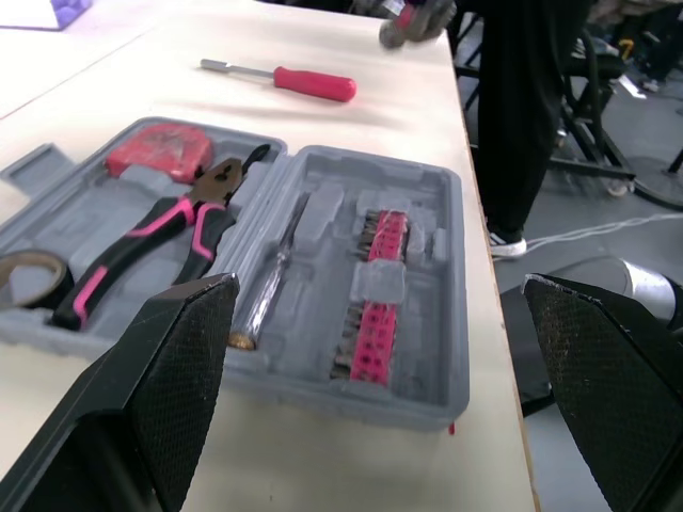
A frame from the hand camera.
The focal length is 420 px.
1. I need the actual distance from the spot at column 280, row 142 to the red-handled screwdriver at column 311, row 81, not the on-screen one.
It's about 14 cm.
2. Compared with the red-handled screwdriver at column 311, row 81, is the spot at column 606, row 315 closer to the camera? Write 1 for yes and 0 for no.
1
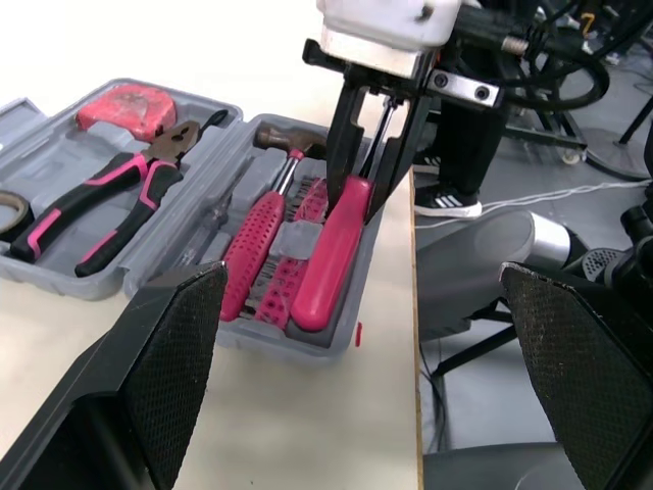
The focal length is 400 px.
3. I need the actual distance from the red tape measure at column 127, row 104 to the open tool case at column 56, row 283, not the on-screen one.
It's about 17 cm.
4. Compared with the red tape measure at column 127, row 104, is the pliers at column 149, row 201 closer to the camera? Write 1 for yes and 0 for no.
1
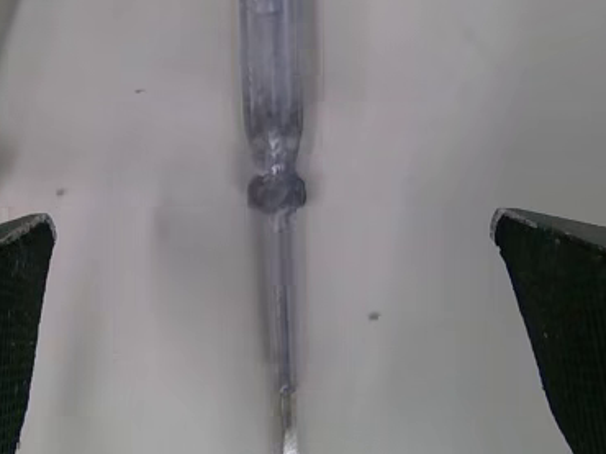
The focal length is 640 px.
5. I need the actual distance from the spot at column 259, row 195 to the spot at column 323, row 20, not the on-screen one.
It's about 4 cm.
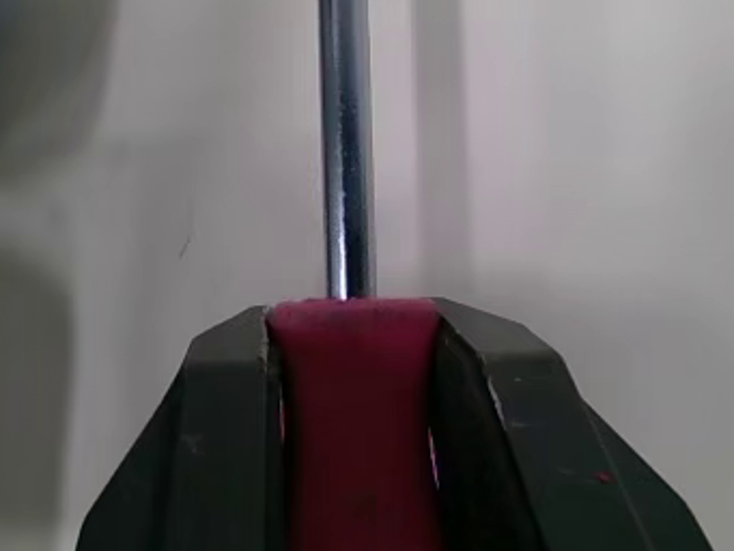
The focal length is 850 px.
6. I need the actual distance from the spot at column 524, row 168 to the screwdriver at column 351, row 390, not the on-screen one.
It's about 4 cm.
